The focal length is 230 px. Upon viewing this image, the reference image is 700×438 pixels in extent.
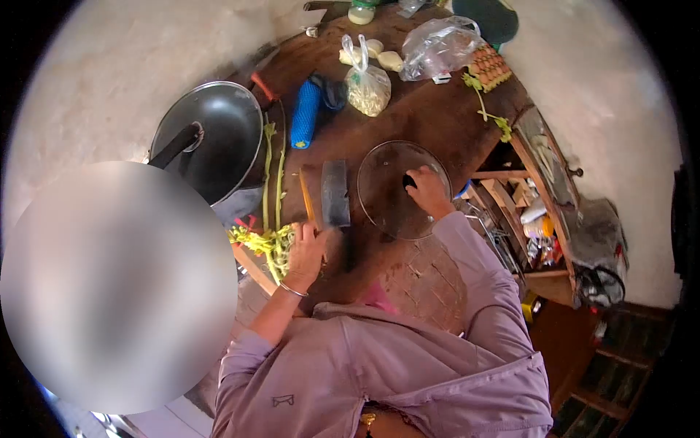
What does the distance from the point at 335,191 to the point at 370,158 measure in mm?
129

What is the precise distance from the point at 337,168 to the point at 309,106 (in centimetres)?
17.9

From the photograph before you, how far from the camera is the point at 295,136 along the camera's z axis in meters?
0.51

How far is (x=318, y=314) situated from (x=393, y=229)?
300mm

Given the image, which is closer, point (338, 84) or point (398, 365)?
point (398, 365)

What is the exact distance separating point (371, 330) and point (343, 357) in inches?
3.03

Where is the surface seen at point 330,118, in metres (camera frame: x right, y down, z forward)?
(-0.045, -0.277, 0.553)

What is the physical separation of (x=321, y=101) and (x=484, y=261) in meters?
0.53

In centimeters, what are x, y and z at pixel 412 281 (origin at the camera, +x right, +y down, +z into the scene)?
(40.3, 36.8, 132.8)

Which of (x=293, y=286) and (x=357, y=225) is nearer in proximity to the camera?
(x=293, y=286)

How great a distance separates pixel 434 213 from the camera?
44.0 centimetres

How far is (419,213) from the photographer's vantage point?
23.72 inches

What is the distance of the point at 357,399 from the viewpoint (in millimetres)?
178

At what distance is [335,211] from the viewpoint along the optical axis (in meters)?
0.55

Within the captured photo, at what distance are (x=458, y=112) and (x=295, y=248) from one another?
2.150ft

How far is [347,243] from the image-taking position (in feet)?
1.85

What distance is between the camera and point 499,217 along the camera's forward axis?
58.44 inches

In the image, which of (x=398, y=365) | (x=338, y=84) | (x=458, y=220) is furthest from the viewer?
(x=338, y=84)

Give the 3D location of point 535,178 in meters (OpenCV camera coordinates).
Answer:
(0.865, -0.202, 0.749)

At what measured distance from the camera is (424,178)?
0.46 meters

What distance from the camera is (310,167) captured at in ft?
1.79

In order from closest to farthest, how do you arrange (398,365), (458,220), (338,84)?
(398,365)
(458,220)
(338,84)
